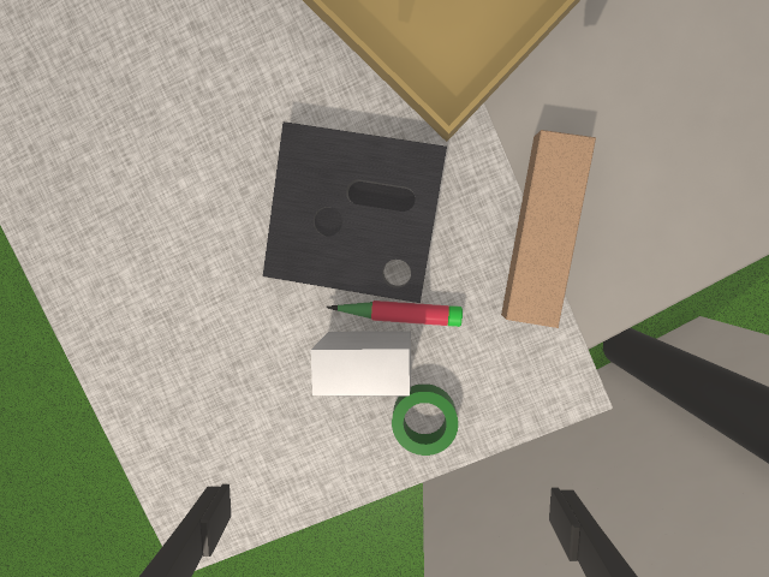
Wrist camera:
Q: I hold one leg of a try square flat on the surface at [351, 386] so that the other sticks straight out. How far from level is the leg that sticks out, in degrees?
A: 90
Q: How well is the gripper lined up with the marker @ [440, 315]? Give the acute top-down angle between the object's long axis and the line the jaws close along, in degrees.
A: 3
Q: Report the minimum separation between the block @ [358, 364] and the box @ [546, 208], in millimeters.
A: 69
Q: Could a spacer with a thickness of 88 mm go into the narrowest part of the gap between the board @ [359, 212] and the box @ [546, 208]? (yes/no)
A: no
